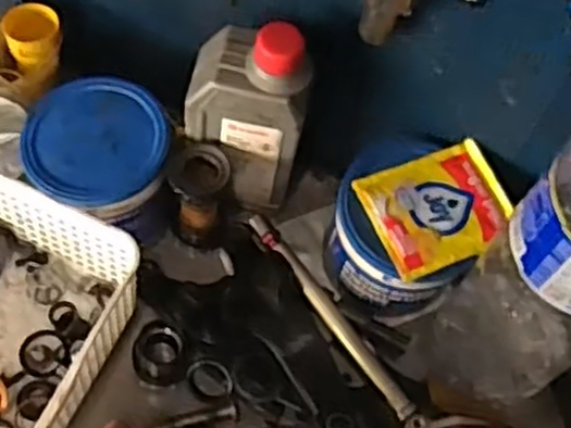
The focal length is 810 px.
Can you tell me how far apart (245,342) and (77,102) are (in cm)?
20.9

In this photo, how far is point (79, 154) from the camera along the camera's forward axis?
55.7 cm

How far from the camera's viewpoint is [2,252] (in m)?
0.601

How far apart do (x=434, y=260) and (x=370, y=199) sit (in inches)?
2.32

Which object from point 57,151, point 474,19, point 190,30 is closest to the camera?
point 474,19

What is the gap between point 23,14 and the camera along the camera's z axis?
598mm

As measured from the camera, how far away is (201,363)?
585mm

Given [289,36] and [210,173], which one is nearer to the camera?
[289,36]

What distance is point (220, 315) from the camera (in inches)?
22.51

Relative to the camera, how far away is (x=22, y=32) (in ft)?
1.950

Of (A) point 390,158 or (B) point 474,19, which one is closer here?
(B) point 474,19

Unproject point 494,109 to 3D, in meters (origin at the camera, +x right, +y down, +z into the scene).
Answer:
(0.139, -0.070, 0.551)

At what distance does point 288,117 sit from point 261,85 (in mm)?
29

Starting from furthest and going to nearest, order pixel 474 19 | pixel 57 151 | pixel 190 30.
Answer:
pixel 190 30 → pixel 57 151 → pixel 474 19

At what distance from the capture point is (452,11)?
1.631 feet

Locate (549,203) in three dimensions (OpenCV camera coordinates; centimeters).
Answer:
(13.1, -0.5, 41.1)

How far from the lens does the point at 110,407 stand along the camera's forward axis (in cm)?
58.6

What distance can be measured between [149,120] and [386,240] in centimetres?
18.4

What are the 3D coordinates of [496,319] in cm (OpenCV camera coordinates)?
(15.3, 7.7, 60.0)

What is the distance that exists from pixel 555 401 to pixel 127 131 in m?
0.367

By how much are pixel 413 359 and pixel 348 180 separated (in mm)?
150

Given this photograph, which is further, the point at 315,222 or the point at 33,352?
the point at 315,222

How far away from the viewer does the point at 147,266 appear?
1.952ft
